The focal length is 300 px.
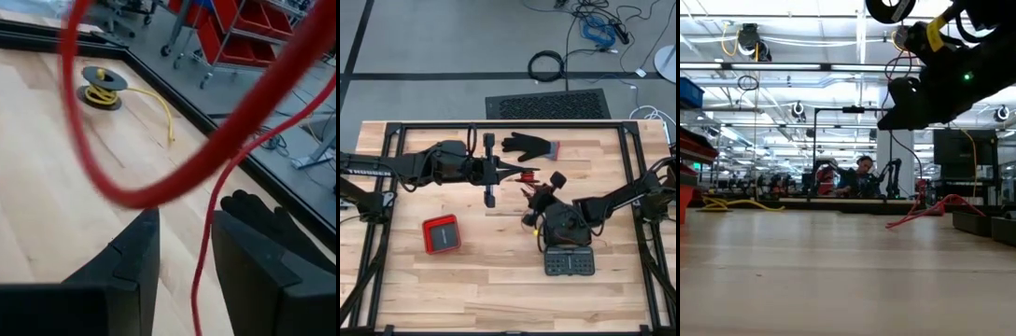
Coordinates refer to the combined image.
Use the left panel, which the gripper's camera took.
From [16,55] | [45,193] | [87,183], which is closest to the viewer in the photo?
[45,193]

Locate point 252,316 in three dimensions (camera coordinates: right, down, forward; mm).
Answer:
(20, 35, 72)

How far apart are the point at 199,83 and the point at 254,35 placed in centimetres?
70.6

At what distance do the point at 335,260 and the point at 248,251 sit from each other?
1.119 feet

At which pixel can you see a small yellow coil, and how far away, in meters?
(99, 89), 0.418 meters

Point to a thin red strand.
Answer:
(204, 244)

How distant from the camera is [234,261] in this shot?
0.082m

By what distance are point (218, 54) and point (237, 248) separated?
306.6 centimetres

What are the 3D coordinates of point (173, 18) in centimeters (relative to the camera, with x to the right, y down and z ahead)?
(6.2, -188.5, 379.8)

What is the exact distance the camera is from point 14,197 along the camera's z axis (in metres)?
0.254

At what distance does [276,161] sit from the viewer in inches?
91.11

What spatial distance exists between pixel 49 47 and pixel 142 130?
0.237 m

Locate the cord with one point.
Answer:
[139, 192]

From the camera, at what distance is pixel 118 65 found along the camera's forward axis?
575mm

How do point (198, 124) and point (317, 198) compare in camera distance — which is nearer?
point (198, 124)

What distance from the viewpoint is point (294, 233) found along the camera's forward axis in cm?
33.8

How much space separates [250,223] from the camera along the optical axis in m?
0.329

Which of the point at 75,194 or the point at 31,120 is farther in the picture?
the point at 31,120

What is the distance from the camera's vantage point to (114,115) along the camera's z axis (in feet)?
1.390

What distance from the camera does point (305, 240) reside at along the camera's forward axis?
1.101ft
